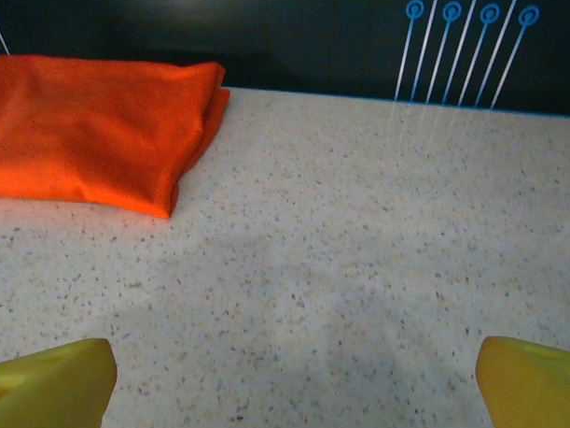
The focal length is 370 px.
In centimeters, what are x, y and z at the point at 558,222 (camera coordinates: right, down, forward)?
(20.2, 0.7, 26.5)

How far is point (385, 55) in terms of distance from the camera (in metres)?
0.41

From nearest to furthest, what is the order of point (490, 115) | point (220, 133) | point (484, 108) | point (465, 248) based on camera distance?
1. point (465, 248)
2. point (220, 133)
3. point (490, 115)
4. point (484, 108)

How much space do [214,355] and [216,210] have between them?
114 mm

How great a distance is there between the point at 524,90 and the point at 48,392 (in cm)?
48.7

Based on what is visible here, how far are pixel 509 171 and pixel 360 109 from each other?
158 mm

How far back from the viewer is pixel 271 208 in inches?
10.80

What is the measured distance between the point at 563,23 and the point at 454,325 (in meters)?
0.34

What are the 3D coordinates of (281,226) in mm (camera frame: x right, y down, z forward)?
(-3, 9, 261)

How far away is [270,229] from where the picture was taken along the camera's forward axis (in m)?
0.26

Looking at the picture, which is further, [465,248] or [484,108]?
[484,108]

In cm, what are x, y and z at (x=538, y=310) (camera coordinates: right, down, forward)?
(14.9, 5.7, 20.9)

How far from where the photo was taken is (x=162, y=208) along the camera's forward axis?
258mm

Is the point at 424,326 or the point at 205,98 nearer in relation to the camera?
the point at 424,326

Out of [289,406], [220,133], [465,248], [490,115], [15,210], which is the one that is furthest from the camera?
[490,115]

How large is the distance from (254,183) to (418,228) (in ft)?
0.43

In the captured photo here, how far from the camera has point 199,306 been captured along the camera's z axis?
0.21 metres

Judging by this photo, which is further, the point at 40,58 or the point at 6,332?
the point at 40,58

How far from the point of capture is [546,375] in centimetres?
6.8

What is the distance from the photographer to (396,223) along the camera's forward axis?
0.863ft

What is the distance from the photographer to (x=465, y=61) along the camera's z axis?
1.293ft

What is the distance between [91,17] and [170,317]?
404mm

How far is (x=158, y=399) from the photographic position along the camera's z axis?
6.81 inches
